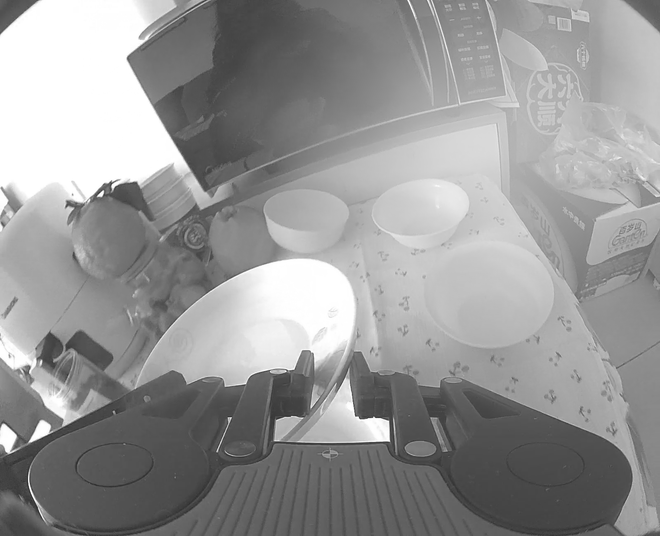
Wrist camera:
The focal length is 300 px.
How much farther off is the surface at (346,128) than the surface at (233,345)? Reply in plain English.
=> The surface at (346,128) sits 15.8 cm further back.
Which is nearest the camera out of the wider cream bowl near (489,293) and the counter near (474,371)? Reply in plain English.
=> Going with the counter.
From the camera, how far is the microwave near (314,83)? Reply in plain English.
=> Somewhere near 31.4 cm.
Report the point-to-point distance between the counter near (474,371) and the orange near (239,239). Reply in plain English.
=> It comes to 31.1 cm.
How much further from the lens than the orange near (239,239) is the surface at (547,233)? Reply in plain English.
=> About 15.9 cm further away.
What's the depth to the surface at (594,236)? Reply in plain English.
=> 38.1 cm from the camera.
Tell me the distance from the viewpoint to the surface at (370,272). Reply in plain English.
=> Close to 35.4 cm.
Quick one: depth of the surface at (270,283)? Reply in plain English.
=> I'd estimate 20.1 cm.
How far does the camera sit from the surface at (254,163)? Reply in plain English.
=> Its depth is about 37.9 cm.
